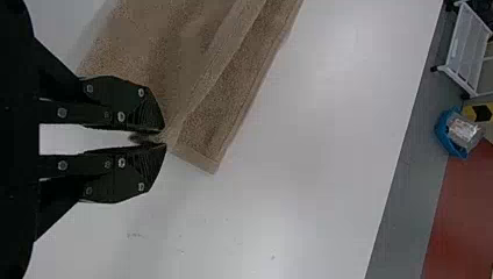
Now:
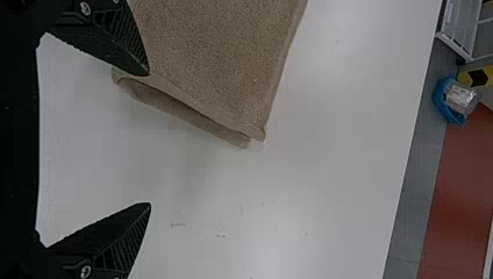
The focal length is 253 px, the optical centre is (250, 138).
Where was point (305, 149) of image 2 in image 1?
[280, 169]
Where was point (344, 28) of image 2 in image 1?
[330, 53]
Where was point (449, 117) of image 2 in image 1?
[451, 150]
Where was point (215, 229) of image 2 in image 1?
[177, 242]
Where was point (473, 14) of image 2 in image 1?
[479, 51]
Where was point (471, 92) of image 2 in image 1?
[474, 127]
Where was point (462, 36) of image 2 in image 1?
[466, 71]
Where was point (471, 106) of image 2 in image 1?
[474, 141]
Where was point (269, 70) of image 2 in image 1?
[248, 87]
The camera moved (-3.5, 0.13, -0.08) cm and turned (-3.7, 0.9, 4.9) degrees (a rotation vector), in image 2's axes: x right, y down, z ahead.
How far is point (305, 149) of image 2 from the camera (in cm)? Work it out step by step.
Same point in image 1: (280, 169)
Lens distortion: small
Corrected for the turn = (280, 169) rotated by (3.7, -0.9, -4.9) degrees = (278, 150)
Disparity in x = 278 - 305 = -27 px
Pixels from centre = 278 - 250 = 28 px
Depth = (focal length * move right - pixels from centre * move ahead) / disparity = (253 * (-3.5) - 28 * (-0.08)) / (-27) = (-885.5 - (-2.24)) / (-27) = -883.26 / (-27) = 32.7 cm
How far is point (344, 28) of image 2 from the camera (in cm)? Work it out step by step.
Same point in image 1: (330, 53)
Lens distortion: small
Corrected for the turn = (330, 53) rotated by (3.7, -0.9, -4.9) degrees = (319, 28)
Disparity in x = 319 - 344 = -25 px
Pixels from centre = 319 - 250 = 69 px
Depth = (focal length * move right - pixels from centre * move ahead) / disparity = (253 * (-3.5) - 69 * (-0.08)) / (-25) = (-885.5 - (-5.52)) / (-25) = -879.98 / (-25) = 35.2 cm
